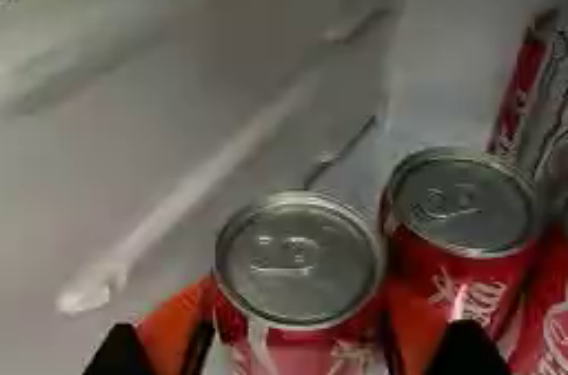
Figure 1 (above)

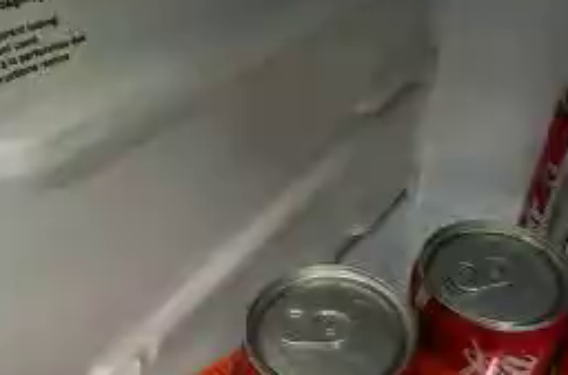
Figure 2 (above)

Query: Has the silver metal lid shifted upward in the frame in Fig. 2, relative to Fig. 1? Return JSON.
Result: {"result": "no"}
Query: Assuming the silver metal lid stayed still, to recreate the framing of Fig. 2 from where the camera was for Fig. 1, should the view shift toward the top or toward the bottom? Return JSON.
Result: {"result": "toward the top"}
